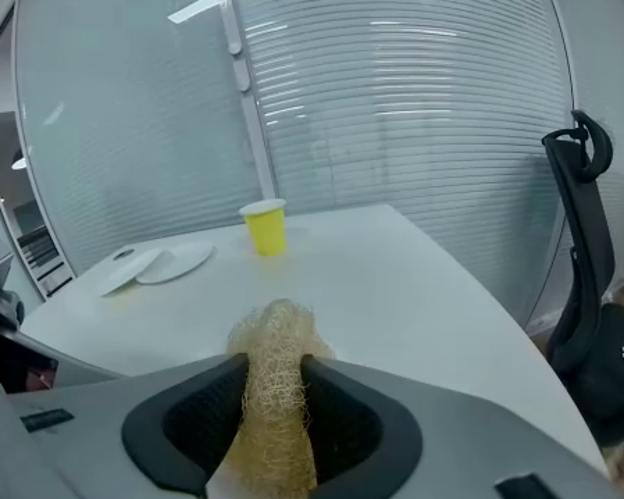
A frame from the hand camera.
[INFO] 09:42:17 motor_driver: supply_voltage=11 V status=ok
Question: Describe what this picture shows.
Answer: Your gripper is holding a tan, fibrous, mesh-like object in front of a white table with a yellow cup and white plates on it, with a black chair to the right and glass panels with blinds behind.

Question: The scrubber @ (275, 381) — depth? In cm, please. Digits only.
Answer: 8.6

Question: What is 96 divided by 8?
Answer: 12

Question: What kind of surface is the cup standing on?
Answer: It is standing on a smooth white tabletop.

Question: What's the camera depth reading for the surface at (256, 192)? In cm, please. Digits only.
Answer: 51.6

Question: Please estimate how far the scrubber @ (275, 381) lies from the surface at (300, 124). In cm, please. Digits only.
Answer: 50.6

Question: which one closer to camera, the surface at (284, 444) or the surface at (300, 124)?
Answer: surface at (284, 444)

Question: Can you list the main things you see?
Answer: A yellow cup, white plates, a fibrous tan object, a table, a black chair and glass panels with blinds.

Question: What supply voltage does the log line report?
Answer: 11 V

